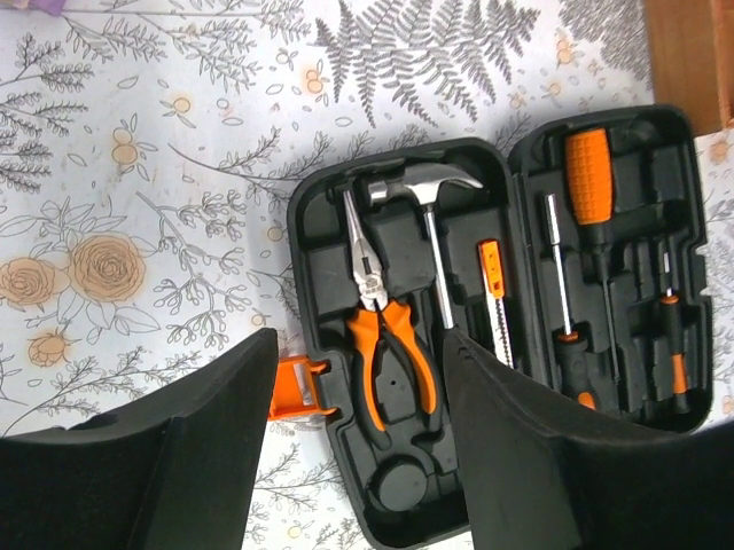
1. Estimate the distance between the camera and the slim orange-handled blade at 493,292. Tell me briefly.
Looks like 288 mm.
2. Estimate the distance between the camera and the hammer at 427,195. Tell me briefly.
Looks like 271 mm.
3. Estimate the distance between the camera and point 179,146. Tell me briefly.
Looks like 254 mm.
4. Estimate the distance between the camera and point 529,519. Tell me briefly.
Looks like 73 mm.
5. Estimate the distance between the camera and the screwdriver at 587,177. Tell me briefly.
Looks like 296 mm.
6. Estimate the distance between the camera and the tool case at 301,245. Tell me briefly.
Looks like 251 mm.
